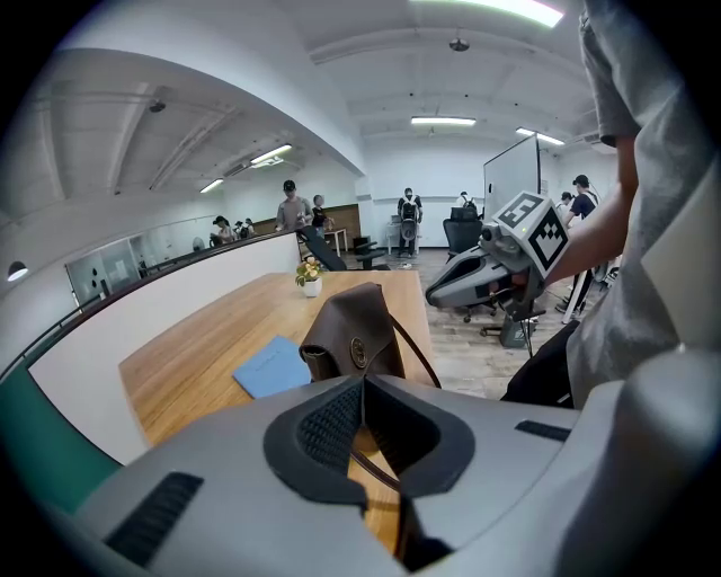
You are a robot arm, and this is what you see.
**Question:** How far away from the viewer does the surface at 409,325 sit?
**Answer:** The surface at 409,325 sits about 464 millimeters away.

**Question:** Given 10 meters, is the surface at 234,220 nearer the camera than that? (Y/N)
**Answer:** Y

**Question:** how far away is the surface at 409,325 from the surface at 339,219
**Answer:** ~4978 millimeters

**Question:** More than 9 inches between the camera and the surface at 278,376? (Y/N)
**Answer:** Y

